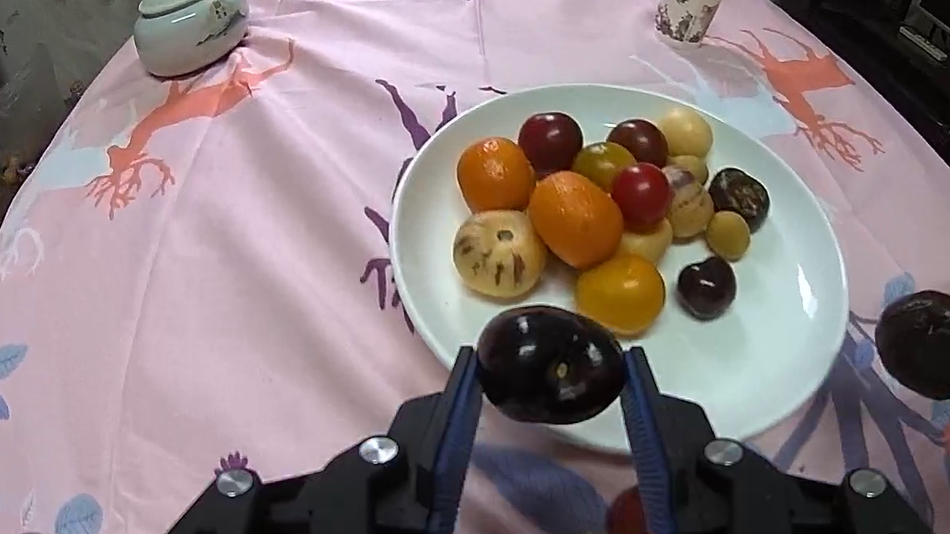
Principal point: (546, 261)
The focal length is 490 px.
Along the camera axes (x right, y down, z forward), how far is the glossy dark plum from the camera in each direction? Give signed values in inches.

0.0, 1.1, 4.1

